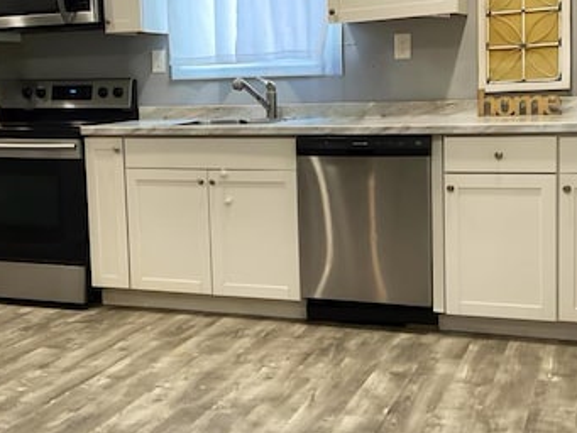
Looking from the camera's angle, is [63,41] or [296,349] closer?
[296,349]

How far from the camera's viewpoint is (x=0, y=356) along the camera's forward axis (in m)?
3.65

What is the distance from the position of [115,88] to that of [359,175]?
1.66 metres

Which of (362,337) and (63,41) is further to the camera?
(63,41)

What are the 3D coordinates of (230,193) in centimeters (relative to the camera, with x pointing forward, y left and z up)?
(404, 26, 10)

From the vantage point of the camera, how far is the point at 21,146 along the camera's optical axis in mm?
4389

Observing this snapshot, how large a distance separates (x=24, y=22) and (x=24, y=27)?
0.17ft

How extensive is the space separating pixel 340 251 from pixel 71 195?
1388 millimetres

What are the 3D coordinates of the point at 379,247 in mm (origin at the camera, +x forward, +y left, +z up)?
(3779, -380, -130)

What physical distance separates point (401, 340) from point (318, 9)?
1645 millimetres

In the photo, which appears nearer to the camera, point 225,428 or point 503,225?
point 225,428

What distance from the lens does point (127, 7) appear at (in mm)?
4402

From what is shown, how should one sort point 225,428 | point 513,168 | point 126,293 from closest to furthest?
point 225,428 < point 513,168 < point 126,293

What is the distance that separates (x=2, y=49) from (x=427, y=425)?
3444 millimetres

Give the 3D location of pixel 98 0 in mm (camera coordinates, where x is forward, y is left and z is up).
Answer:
(4399, 940, 1070)

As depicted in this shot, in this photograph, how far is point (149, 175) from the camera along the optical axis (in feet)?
13.8

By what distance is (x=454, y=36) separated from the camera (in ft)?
13.5

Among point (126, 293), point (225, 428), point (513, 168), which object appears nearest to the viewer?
point (225, 428)

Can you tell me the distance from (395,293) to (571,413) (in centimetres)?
104

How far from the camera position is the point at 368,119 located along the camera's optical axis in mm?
4262

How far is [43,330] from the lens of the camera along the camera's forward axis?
4.01 m

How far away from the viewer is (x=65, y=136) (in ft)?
14.1

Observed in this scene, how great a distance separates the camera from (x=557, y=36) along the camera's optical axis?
395cm
